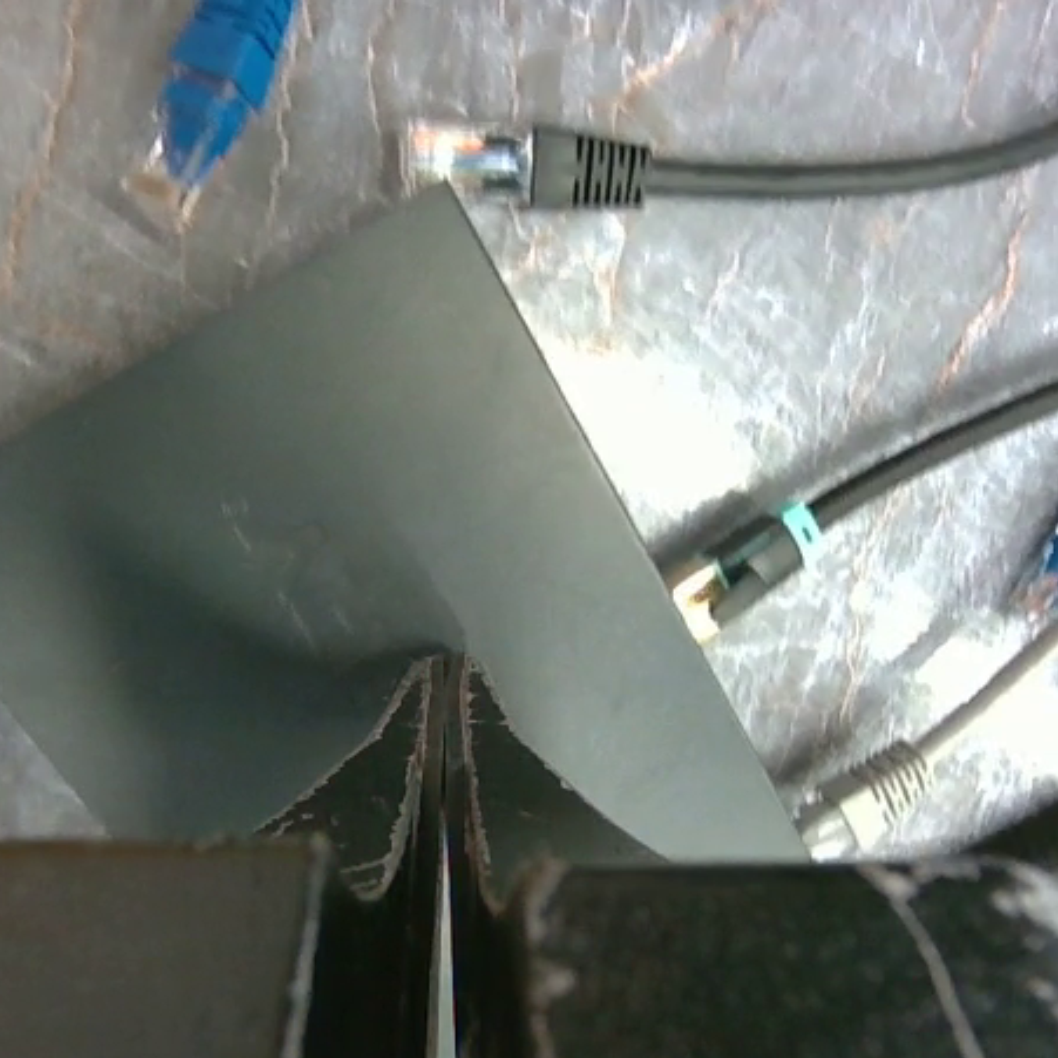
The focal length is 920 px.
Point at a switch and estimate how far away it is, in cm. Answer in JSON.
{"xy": [280, 470], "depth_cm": 14.1}
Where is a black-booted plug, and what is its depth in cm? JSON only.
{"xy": [514, 163], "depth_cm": 16.4}
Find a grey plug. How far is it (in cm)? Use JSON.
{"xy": [859, 801], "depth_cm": 18.8}
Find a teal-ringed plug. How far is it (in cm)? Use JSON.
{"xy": [744, 557], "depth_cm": 17.1}
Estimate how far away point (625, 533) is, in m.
0.155
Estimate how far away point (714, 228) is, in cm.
17.5
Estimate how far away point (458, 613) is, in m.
0.151
